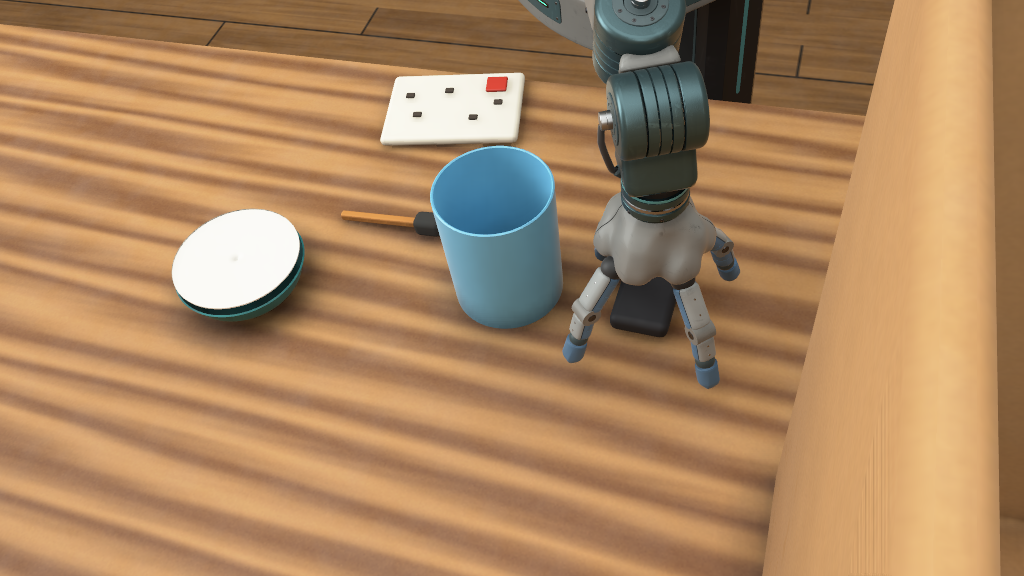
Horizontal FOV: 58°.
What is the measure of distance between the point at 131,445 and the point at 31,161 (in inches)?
20.55

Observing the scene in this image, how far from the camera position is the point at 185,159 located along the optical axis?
4.016 feet

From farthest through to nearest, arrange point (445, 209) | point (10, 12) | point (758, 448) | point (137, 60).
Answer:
point (10, 12) > point (137, 60) > point (445, 209) > point (758, 448)

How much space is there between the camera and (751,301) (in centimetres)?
98.0

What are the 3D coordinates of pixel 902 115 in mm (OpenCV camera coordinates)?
(143, -63, 336)

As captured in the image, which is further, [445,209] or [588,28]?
[588,28]

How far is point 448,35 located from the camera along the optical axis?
2566mm

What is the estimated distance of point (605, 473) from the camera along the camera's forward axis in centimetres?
87.6

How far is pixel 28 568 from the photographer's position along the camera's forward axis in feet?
2.90

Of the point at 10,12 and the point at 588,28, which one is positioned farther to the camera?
the point at 10,12

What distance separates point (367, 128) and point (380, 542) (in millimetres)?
582

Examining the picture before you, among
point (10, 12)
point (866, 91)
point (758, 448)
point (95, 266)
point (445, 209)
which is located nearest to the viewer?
point (758, 448)

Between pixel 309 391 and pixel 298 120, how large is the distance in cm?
44.1

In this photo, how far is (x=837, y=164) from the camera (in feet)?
3.57

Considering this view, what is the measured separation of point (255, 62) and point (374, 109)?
227 mm

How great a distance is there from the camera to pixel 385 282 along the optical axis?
3.456ft

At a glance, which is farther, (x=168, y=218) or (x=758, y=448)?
(x=168, y=218)

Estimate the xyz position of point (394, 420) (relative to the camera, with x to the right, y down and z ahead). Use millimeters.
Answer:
(-120, 135, 939)

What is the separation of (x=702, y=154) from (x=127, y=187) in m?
0.74

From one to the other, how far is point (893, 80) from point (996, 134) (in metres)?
0.14

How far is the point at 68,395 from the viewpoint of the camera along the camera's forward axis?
39.55 inches

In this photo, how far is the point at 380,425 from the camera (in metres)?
0.94

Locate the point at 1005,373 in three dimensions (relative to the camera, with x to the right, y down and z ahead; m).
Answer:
(0.341, 0.059, 0.636)
